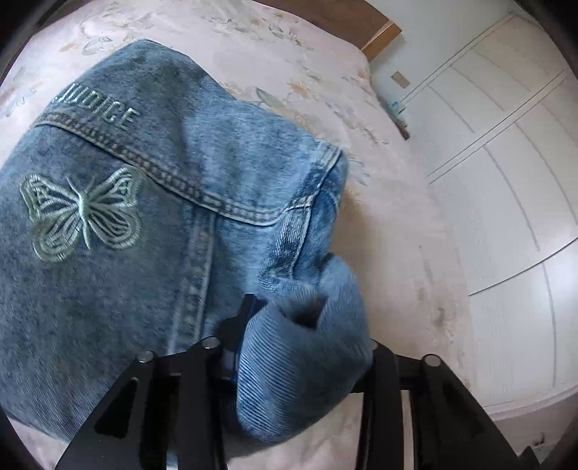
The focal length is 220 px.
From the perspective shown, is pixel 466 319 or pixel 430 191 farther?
pixel 430 191

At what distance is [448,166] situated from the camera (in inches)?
42.82

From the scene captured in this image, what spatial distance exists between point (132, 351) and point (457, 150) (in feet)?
5.303

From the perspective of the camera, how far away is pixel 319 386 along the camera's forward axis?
2.17 inches

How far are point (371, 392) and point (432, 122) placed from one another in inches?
70.94

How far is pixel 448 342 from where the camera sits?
26.7 cm

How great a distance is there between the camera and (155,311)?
0.098m

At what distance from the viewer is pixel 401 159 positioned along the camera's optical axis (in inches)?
17.83

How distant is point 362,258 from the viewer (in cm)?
22.4

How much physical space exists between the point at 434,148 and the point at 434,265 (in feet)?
4.406

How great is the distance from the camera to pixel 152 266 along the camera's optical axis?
0.353ft

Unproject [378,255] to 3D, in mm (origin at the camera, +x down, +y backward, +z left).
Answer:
(14, -241, -102)

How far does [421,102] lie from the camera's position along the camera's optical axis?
1293 millimetres

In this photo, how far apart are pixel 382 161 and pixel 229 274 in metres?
0.374

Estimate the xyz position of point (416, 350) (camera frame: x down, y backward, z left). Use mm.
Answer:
(130, -217, -154)

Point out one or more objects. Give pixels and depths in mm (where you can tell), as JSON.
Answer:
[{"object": "folded blue denim jeans", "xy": [145, 217]}, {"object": "floral bed", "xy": [397, 253], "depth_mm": 266}]

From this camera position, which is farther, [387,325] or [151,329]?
[387,325]

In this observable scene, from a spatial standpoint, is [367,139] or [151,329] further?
[367,139]
